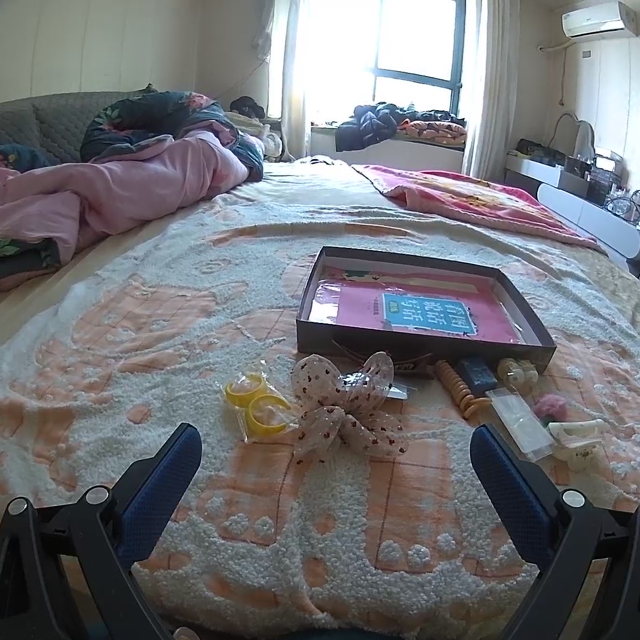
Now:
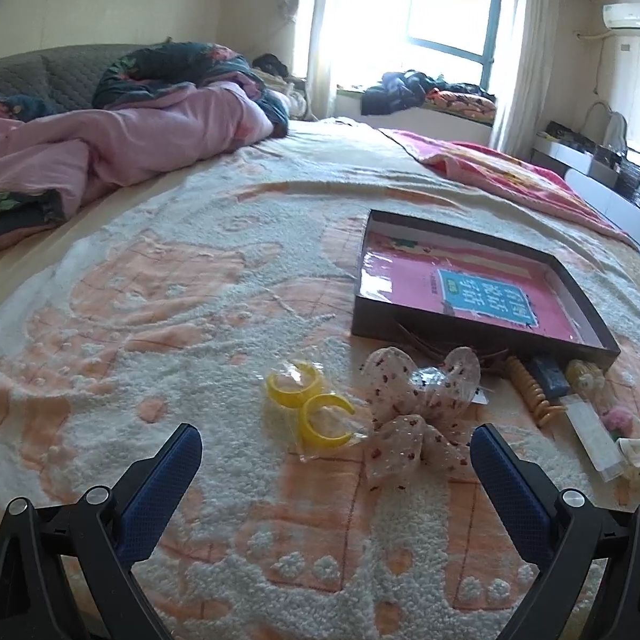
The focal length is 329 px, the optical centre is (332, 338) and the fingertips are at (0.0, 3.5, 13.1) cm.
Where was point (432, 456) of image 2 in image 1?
[350, 438]
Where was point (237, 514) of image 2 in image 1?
[198, 485]
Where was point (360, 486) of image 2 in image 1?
[291, 462]
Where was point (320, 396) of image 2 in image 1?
[263, 396]
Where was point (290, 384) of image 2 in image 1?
[241, 388]
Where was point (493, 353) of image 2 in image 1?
[418, 357]
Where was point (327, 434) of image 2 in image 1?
[267, 424]
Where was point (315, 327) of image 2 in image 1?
[268, 348]
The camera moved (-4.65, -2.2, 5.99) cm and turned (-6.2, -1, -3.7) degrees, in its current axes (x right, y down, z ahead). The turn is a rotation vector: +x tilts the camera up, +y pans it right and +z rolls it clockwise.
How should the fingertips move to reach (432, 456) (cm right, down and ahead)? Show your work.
Match in image 1: (350, 438)
Lens distortion: too large to triangulate
Depth ≈ 18.3 cm
Right of the camera ≈ 6.1 cm
Down from the camera ≈ 7.1 cm
From the fingertips = (right, down, depth) - fingertips = (6.1, 7.1, 18.3) - (0.0, 3.5, 13.1) = (6.1, 3.6, 5.2) cm
Between the fingers? no
